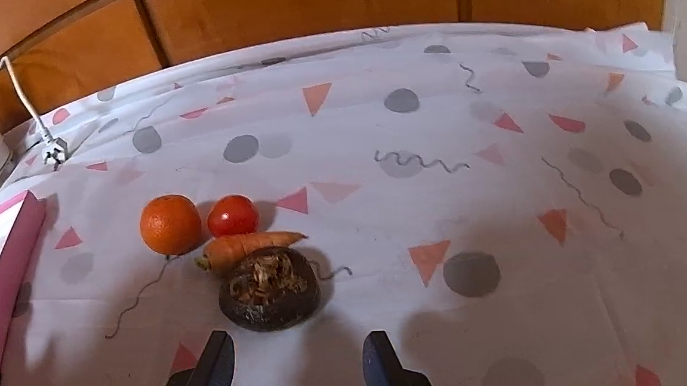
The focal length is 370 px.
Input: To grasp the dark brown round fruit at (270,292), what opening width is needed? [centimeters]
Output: 4.7 centimeters wide.
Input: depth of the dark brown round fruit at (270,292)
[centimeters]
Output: It's 16.3 centimeters away.
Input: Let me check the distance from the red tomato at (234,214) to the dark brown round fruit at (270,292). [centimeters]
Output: It's about 6.3 centimeters.
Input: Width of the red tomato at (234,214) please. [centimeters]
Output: 2.9 centimeters, roughly.
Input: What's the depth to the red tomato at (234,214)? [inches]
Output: Depth: 8.1 inches.
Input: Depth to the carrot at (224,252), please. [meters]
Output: Its depth is about 0.195 meters.
